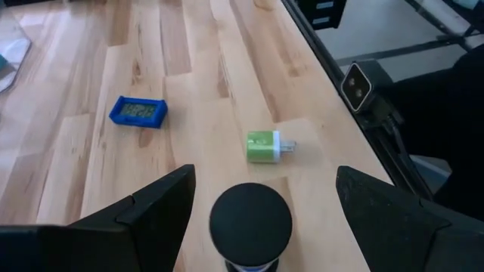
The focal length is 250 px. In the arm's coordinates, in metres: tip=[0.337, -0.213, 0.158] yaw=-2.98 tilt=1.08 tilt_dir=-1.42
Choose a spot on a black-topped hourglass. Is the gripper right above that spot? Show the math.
Black-topped hourglass: pixel (251, 222)
Going straight down, the gripper lands at: (261, 214)
Error right in the picture ≈ -0.006 m
Error up in the picture ≈ -0.003 m
Picture right, in the arm's axes = (cos(yaw), sin(yaw)) = (cos(-2.98), sin(-2.98)) = (-0.987, -0.161)
Picture up, in the arm's axes = (-sin(yaw), cos(yaw)) = (0.161, -0.987)
Move = error right * picture right + error up * picture up = -0.006 * (-0.987, -0.161) + (-0.003) * (0.161, -0.987) = (0.005, 0.004) m
Goal = tip + move = (0.337, -0.213) + (0.005, 0.004) = (0.342, -0.209) m
Length of the move = sqrt(0.005^2 + 0.004^2) = 0.006 m
Lined up (within 0.02 m)? 0.006 < 0.02, so yes
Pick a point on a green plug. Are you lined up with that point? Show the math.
Green plug: pixel (264, 146)
Going straight down, the gripper lands at: (261, 214)
Error right in the picture ≈ 0.011 m
Error up in the picture ≈ 0.100 m
Picture right, in the arm's axes = (cos(yaw), sin(yaw)) = (cos(-2.98), sin(-2.98)) = (-0.987, -0.161)
Picture up, in the arm's axes = (-sin(yaw), cos(yaw)) = (0.161, -0.987)
Move = error right * picture right + error up * picture up = 0.011 * (-0.987, -0.161) + 0.100 * (0.161, -0.987) = (0.005, -0.100) m
Goal = tip + move = (0.337, -0.213) + (0.005, -0.100) = (0.342, -0.313) m
Length of the move = sqrt(0.005^2 + (-0.100)^2) = 0.100 m
Lined up (within 0.02 m)? 0.100 >= 0.02, so no
